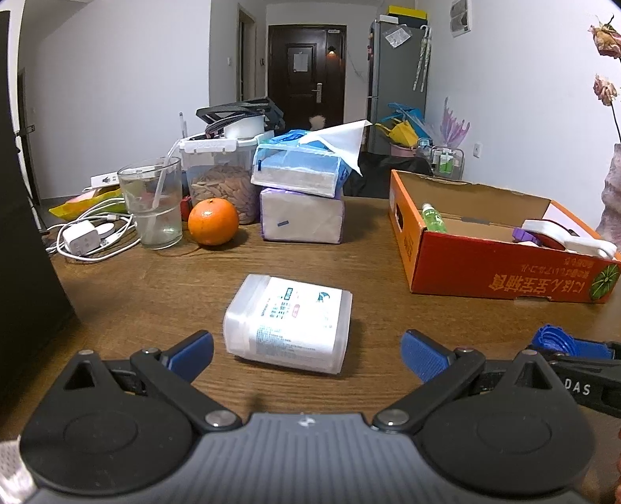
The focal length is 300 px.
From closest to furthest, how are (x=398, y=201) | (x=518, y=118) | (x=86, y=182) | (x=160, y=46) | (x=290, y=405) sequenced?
(x=290, y=405)
(x=398, y=201)
(x=518, y=118)
(x=160, y=46)
(x=86, y=182)

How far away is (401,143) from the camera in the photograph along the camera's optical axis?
2.383 m

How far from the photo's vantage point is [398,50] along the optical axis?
2.274m

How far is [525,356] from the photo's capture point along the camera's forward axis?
0.258ft

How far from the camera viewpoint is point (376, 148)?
2807 mm

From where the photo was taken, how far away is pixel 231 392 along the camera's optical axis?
18.3 cm

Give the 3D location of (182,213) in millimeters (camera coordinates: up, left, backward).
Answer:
(58, 191, -411)

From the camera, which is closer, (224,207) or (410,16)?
(224,207)

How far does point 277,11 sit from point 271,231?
186.71 inches

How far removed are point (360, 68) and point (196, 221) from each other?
4.520 m

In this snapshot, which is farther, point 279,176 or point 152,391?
point 279,176

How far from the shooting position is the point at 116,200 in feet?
1.368

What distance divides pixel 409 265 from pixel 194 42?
2687 mm

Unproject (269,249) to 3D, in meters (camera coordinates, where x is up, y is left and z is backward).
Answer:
(0.003, 0.050, -0.357)

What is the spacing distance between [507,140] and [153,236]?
163.0cm

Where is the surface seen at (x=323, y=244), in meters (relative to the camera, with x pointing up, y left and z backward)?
(0.009, -0.016, -0.371)

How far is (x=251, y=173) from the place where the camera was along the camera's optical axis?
37.4 cm

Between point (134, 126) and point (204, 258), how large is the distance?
2773mm

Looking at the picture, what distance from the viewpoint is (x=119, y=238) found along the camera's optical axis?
1.225ft

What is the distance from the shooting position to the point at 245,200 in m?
0.395

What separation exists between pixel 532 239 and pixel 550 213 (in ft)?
0.448

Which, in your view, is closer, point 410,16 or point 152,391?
point 152,391

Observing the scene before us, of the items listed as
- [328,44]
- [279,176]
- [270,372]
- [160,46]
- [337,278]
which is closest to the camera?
[270,372]
